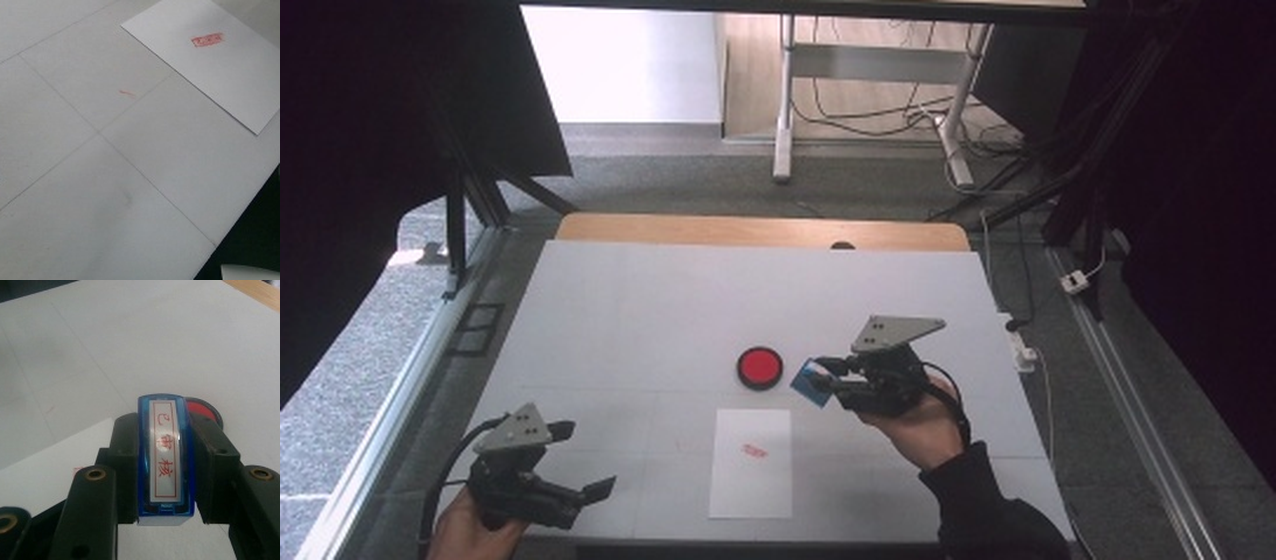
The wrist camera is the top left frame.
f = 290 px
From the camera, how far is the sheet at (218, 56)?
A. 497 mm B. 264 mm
B. 264 mm
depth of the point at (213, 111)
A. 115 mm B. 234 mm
B. 234 mm
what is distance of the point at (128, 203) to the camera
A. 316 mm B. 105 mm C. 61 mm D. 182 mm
D. 182 mm
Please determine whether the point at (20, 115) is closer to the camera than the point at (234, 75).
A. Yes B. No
A. Yes
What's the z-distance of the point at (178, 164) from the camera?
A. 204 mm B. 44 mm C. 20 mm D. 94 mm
A. 204 mm
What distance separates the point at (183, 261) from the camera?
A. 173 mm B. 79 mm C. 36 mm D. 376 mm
A. 173 mm
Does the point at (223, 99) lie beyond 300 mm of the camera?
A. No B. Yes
A. No
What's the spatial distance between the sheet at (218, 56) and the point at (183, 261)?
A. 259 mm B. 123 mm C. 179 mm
C. 179 mm
